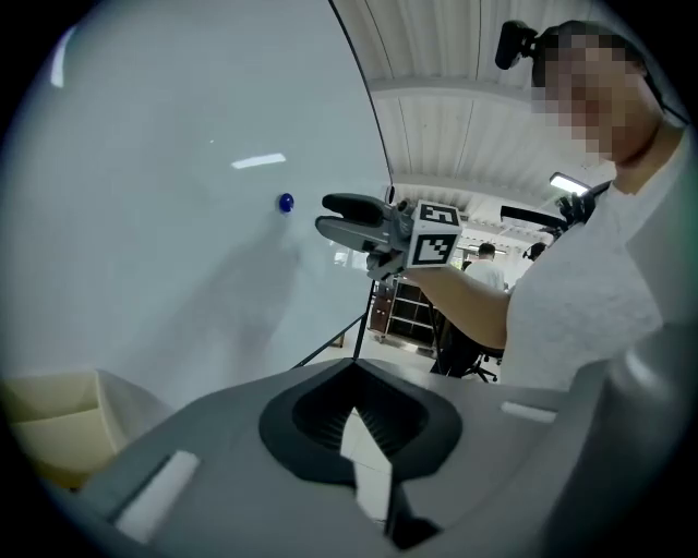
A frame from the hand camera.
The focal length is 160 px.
As the crow flies, the spot at pixel x=373, y=182 to the blue magnet at x=284, y=203 is 51.9 cm.
Along the camera's viewing axis, the blue magnet at x=284, y=203 is 23.3 cm out.
The distance separating the spot at pixel x=310, y=155 and the spot at pixel x=291, y=189 is roughly 8.7 cm.
The estimated depth of the spot at pixel x=251, y=154 from the camera is 15.9 cm.
Seen from the camera, the spot at pixel x=310, y=155 lies further off than the spot at pixel x=225, y=279 by about 9.3 cm.
